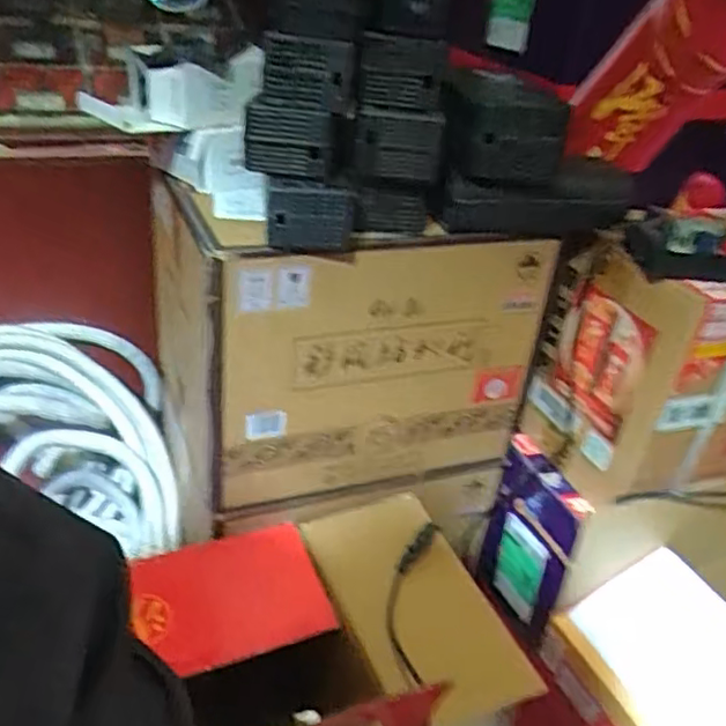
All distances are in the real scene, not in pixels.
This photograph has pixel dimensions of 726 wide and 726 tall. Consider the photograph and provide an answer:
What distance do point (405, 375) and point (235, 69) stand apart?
0.358 meters

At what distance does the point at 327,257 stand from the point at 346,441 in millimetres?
231

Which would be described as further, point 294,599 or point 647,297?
point 294,599

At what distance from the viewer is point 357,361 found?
75.0 cm

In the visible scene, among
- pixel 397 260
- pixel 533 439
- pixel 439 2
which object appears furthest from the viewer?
pixel 533 439

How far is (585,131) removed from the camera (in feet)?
2.587

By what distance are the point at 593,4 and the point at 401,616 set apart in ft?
2.369

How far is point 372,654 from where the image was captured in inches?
27.51

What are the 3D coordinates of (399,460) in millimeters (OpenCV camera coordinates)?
(43, 115, 844)

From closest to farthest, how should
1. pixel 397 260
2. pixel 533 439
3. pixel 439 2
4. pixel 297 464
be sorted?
1. pixel 439 2
2. pixel 397 260
3. pixel 297 464
4. pixel 533 439

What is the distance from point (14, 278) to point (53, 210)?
145 millimetres

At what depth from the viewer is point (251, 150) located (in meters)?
0.625

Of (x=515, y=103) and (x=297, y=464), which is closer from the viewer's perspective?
(x=515, y=103)

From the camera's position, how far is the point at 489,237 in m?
0.731

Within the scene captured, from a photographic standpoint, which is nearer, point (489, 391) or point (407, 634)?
point (407, 634)

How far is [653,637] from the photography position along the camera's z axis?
748mm

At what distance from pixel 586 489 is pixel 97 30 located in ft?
2.970

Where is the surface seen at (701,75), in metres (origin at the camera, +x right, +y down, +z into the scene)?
(0.371, -0.315, 0.795)

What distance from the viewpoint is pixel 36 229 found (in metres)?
1.132

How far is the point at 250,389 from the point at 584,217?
0.384 metres

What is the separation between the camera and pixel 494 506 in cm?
95.5

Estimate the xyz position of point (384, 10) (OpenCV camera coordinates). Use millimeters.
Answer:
(17, -278, 564)

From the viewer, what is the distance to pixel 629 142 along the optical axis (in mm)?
825
